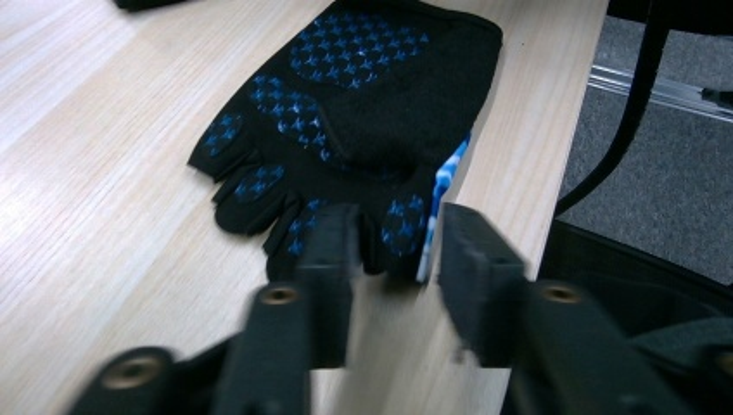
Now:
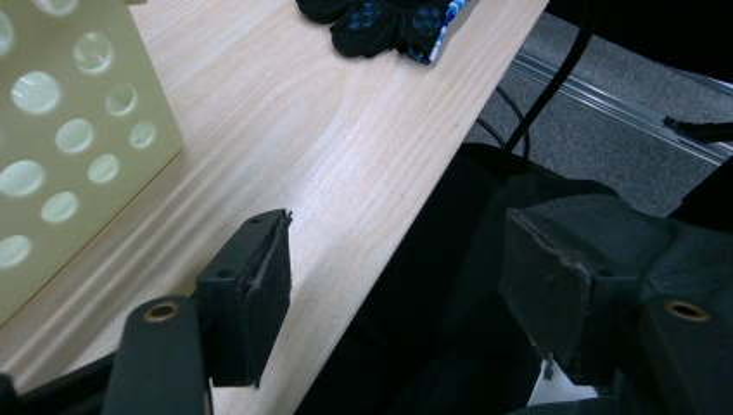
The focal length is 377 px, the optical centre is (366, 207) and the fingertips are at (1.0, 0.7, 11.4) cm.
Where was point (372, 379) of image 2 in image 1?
out of view
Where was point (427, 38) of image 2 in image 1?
[409, 257]
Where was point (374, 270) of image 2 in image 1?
out of view
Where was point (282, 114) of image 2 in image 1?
out of view
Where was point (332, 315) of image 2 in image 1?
out of view
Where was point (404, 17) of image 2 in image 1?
[371, 224]
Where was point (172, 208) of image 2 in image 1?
out of view
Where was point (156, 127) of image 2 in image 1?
out of view
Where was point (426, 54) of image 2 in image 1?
[410, 275]
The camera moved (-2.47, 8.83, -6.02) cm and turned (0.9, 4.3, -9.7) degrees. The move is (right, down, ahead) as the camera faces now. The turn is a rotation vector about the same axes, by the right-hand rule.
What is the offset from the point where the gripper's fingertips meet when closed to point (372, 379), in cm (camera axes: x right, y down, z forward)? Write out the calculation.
Match in image 1: out of view, so can't triangulate
Depth by eye ≈ 24.8 cm
Right of the camera = (x − centre x) × depth / focal length = (372 − 366) × 24.8 / 377 = 0.4 cm
Down from the camera = (y − centre y) × depth / focal length = (379 − 207) × 24.8 / 377 = 11.3 cm
From the fingertips = (right, down, depth) − fingertips = (0.4, 11.3, 24.8) − (1.0, 0.7, 11.4) = (-0.6, 10.6, 13.4) cm
Between the fingers? no
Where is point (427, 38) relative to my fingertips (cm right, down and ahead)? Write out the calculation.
Match in image 1: (409, 257)
Lens distortion: small
With the camera's turn undone = (409, 257) rotated by (-0.9, -4.3, 9.7) degrees = (371, 267)
Shift in y = 267 − 38 = 229 px
Pixels from centre = 267 − 207 = 60 px
Depth = (focal length × move down − pixels from centre × move ahead) / shift = (377 × 8.83 − 60 × (-6.02)) / 229 = (3328.91 − (-361.2)) / 229 = 3690.11 / 229 = 16.1 cm
Right of the camera = (x − centre x) × depth / focal length = (427 − 366) × 16.1 / 377 = 2.6 cm
Down from the camera = (y − centre y) × depth / focal length = (38 − 207) × 16.1 / 377 = -7.2 cm
From the fingertips = (right, down, depth) − fingertips = (2.6, -7.2, 16.1) − (1.0, 0.7, 11.4) = (1.6, -7.9, 4.7) cm
Between the fingers? no
